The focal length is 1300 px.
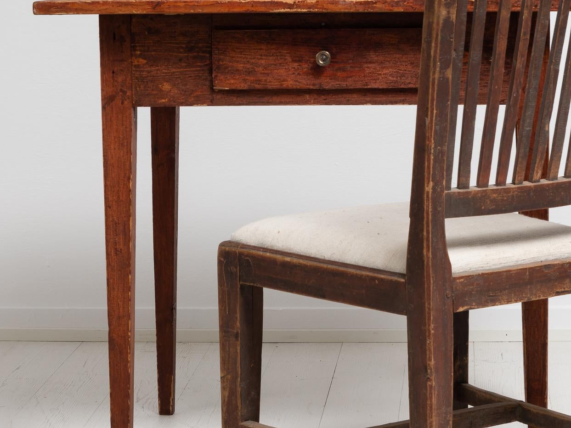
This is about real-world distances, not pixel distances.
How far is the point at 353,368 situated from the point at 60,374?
0.65 m

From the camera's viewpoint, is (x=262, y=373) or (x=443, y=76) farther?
(x=262, y=373)

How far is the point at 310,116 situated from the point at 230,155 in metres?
0.22

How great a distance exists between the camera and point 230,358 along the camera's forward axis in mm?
2029

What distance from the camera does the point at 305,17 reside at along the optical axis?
6.78ft

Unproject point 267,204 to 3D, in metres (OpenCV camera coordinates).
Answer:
(-0.04, -0.02, 3.22)

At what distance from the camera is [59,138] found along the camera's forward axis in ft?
10.7

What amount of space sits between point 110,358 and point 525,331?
2.33 ft

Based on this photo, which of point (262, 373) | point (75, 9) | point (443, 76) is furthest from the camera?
point (262, 373)

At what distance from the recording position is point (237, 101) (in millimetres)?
2106

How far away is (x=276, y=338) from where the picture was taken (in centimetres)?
325

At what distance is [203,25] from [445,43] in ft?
1.72

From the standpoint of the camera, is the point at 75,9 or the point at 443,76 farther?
the point at 75,9

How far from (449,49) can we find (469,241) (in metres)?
0.30

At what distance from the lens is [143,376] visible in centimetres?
297

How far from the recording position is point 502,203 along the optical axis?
1794mm

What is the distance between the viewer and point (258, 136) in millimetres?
3187

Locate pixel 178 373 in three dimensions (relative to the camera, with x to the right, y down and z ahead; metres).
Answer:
(-0.24, 0.35, 2.98)

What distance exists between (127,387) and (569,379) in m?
1.07

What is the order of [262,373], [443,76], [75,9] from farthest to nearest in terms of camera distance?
[262,373] > [75,9] > [443,76]

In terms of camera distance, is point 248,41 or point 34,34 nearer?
point 248,41

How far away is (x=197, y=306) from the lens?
10.8 ft

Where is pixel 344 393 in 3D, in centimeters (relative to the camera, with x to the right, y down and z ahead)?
(13, 38, 280)
